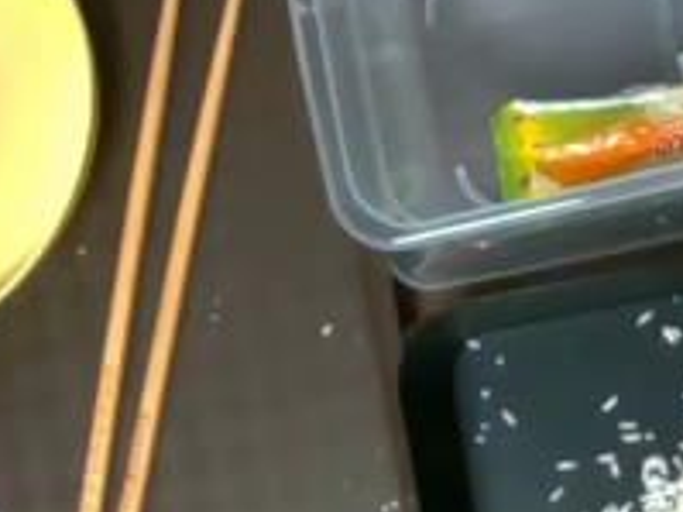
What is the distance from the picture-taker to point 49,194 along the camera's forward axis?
450 millimetres

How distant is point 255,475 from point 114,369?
6.7 cm

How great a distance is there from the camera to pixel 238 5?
0.43m

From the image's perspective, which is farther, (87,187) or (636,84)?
(87,187)

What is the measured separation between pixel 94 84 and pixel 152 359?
0.11 meters

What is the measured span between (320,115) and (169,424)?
0.521 ft

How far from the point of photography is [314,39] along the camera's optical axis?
324 millimetres

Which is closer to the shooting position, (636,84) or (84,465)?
(636,84)

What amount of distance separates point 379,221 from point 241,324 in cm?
12.1

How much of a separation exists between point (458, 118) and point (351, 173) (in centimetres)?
10.1

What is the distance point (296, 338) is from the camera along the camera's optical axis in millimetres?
416

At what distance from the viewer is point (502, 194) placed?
0.40 m

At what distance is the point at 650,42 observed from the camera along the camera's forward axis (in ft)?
1.26

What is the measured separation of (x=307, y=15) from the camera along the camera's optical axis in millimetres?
325

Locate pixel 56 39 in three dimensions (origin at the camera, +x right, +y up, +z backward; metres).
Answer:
(-0.107, 0.084, -0.453)

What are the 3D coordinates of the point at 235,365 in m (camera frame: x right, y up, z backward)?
(-0.036, -0.040, -0.422)

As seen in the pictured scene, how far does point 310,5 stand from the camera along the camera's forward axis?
326 mm

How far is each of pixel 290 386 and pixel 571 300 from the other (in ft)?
0.35

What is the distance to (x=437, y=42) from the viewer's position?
0.41 meters

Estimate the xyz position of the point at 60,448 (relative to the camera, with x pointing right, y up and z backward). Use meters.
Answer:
(-0.101, -0.071, -0.441)

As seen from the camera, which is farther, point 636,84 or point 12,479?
point 12,479
